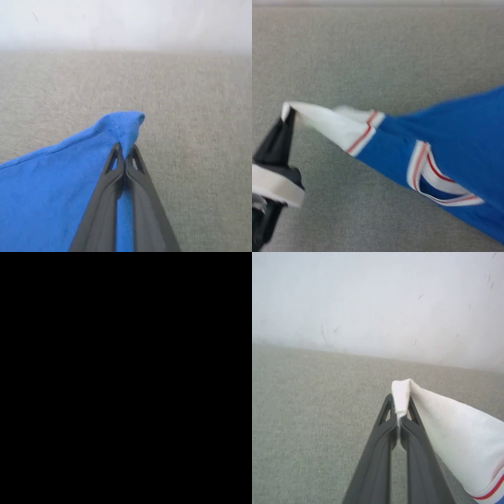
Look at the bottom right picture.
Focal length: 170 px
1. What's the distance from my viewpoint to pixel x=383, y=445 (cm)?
6.8
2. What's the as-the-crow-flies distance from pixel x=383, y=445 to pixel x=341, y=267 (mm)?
435
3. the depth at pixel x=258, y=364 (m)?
0.329
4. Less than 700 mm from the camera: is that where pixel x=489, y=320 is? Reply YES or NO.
YES
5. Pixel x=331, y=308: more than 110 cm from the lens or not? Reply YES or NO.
NO
